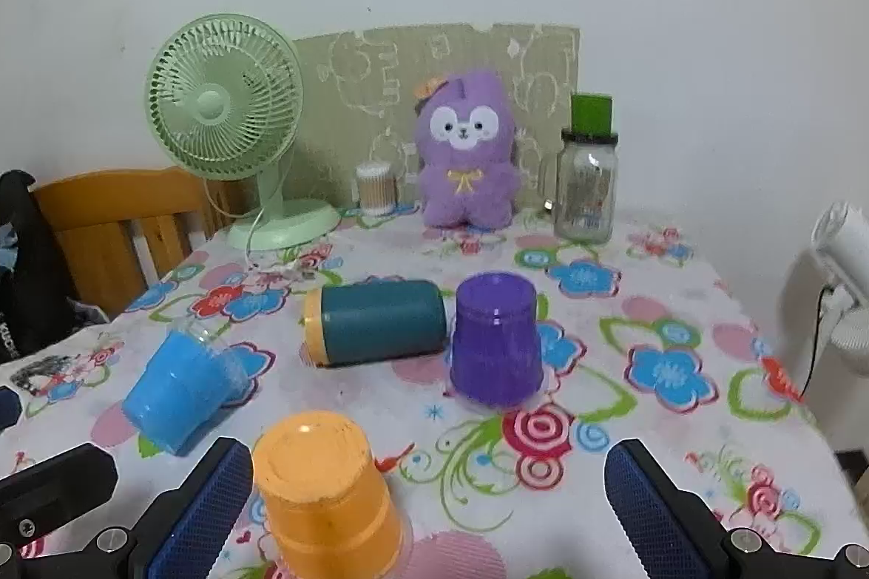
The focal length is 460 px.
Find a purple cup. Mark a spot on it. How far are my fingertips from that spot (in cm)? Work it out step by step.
Where the fingertips would meet: at (431, 442), depth ≈ 12.9 cm
Purple cup: at (495, 339), depth ≈ 28.3 cm
Ahead = object depth − fingertip depth = 28.3 − 12.9 = 15.4 cm
Right of the fingertips ≈ 4.1 cm
Down from the fingertips ≈ -2.2 cm
Total distance = √(ahead² + right² + down²) = √(15.4² + 4.1² + (-2.2)²) = 16.1 cm
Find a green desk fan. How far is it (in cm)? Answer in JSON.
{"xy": [223, 99], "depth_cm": 44.4}
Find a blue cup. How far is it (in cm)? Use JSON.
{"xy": [191, 376], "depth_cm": 28.1}
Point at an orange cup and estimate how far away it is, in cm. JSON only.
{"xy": [330, 509], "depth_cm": 16.9}
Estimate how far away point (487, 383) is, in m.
0.297
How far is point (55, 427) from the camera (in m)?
0.298
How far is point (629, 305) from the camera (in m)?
0.419
